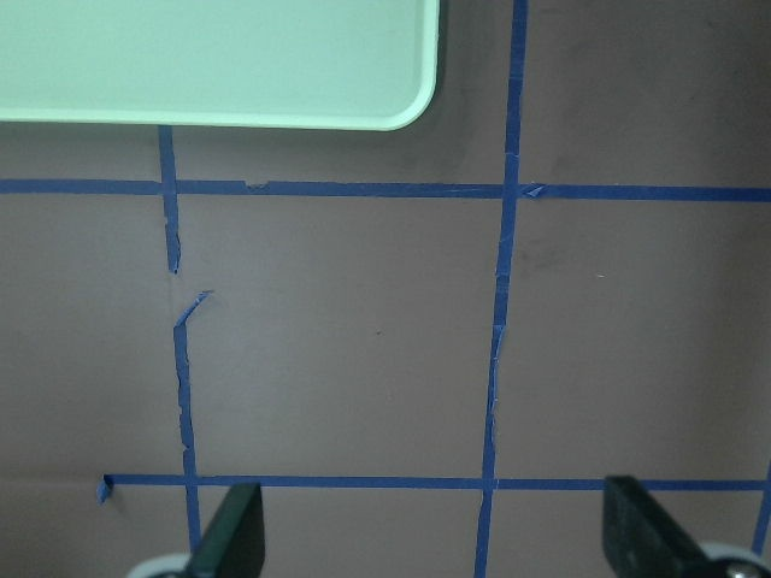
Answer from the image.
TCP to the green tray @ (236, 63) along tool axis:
23.6 centimetres
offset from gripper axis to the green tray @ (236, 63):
11.6 centimetres to the left / 18.8 centimetres up
